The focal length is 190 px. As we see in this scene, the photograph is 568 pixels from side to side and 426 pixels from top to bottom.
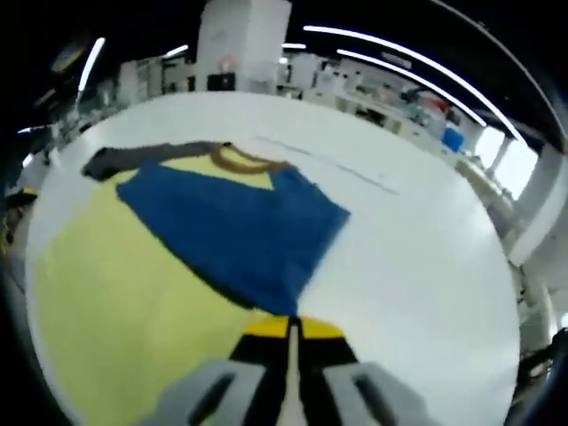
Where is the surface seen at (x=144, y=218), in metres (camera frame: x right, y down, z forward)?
(-0.167, -0.014, 0.165)

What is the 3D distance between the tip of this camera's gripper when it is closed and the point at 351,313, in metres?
0.04

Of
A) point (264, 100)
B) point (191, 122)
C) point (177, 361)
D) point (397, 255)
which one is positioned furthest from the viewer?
point (264, 100)

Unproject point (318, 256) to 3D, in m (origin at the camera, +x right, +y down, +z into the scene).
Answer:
(0.025, 0.024, 0.165)

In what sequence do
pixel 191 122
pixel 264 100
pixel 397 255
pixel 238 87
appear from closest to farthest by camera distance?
pixel 397 255 < pixel 191 122 < pixel 264 100 < pixel 238 87

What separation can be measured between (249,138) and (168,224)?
265mm

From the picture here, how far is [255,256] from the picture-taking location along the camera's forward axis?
0.507 ft

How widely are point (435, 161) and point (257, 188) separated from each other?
798 mm

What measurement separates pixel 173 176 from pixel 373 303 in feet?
0.96

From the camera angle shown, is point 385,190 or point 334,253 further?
point 385,190

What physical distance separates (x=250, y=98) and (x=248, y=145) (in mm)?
624

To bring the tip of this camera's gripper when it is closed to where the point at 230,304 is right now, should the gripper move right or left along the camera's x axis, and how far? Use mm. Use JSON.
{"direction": "left", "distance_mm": 57}

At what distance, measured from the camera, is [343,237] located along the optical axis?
19.7cm

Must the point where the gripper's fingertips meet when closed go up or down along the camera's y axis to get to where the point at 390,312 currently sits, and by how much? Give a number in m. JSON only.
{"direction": "down", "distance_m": 0.021}

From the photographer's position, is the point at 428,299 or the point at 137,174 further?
the point at 137,174

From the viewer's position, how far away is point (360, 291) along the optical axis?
0.15m

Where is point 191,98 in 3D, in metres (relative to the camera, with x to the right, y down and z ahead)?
(-0.573, -0.765, 0.757)

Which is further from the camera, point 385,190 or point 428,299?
point 385,190

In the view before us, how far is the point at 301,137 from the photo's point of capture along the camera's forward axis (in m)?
0.39

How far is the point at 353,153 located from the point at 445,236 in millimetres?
260

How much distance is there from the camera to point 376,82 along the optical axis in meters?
4.10

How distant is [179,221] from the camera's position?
170 mm

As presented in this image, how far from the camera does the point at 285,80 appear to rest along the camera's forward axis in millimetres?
1925

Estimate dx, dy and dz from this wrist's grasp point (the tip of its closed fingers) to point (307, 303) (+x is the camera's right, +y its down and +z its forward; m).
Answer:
(0.002, 0.004, 0.014)

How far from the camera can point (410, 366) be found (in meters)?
0.10

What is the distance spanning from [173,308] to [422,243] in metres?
0.29

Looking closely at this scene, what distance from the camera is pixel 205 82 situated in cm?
201.8
